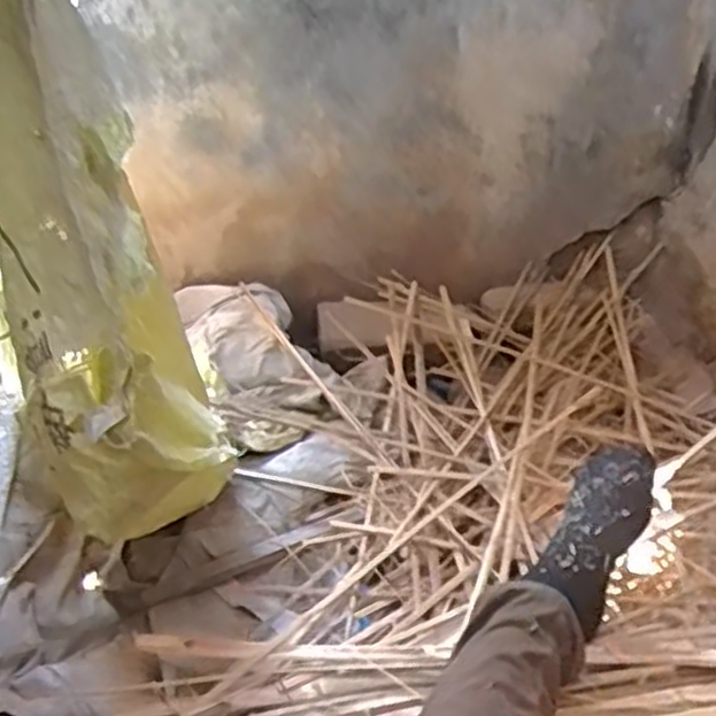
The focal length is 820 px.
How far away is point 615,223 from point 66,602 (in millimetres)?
1206

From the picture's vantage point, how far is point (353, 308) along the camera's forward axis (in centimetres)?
142.6

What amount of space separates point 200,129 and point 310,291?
0.382 meters

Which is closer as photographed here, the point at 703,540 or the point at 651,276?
the point at 703,540

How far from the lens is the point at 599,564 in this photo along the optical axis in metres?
0.919

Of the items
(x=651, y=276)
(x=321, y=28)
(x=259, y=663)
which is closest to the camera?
(x=259, y=663)

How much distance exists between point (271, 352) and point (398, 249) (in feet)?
1.179

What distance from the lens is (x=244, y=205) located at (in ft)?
4.852

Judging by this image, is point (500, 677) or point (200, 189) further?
point (200, 189)

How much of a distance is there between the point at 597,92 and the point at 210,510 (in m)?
0.978

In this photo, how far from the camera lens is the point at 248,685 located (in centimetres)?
85.9

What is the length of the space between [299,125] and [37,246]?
79.2cm

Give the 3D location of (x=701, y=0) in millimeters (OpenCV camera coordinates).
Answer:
(552, -579, 1414)

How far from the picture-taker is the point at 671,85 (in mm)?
1498

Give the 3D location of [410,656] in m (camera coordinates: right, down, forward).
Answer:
(0.057, 0.331, 0.904)

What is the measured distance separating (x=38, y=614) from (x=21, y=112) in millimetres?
571

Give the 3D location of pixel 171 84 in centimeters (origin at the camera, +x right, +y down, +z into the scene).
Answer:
(-30.2, -44.0, 131.5)

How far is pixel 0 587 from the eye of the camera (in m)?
0.886

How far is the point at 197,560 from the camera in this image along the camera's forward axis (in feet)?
3.475

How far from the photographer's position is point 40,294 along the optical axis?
2.350 ft

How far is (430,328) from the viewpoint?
1.382 m

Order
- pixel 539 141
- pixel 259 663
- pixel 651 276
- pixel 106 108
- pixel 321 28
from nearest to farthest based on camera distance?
pixel 106 108 < pixel 259 663 < pixel 321 28 < pixel 539 141 < pixel 651 276

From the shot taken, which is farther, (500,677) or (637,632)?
(637,632)
